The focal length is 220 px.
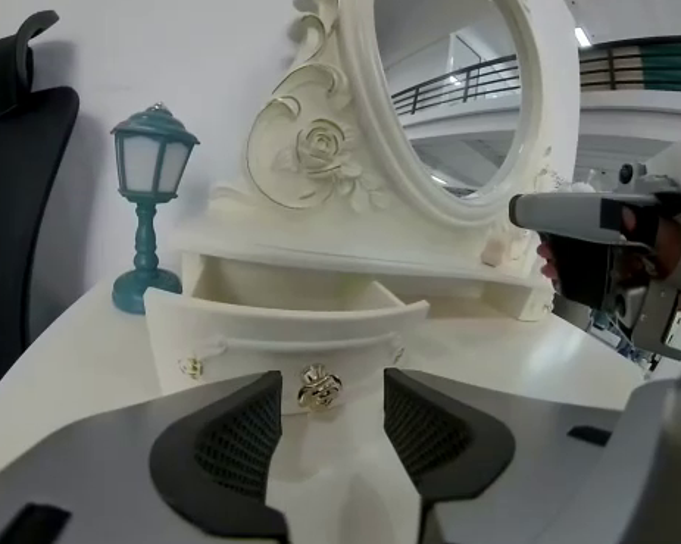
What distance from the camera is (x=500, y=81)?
2589 millimetres

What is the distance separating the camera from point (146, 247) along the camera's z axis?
17.0 cm

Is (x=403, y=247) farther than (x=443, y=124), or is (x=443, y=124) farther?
(x=443, y=124)

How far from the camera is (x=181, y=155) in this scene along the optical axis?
15.4cm

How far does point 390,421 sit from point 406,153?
0.995 feet

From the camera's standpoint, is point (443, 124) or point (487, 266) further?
point (443, 124)

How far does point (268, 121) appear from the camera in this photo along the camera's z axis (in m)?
0.21

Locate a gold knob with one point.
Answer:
(321, 390)

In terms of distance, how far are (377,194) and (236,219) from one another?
0.628ft

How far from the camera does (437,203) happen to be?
329mm

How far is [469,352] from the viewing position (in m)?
0.25

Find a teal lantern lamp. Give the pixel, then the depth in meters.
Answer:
(153, 199), 0.151 meters

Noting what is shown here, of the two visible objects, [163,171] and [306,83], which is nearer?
[163,171]

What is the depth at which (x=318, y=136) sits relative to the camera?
8.92 inches

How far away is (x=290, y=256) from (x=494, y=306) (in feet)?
1.52

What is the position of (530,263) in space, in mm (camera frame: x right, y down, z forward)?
(536, -16, 522)

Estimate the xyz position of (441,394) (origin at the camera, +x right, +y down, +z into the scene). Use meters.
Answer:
(0.037, 0.045, 0.072)

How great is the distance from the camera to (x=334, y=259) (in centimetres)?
16.3

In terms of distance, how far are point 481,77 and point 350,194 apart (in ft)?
16.31
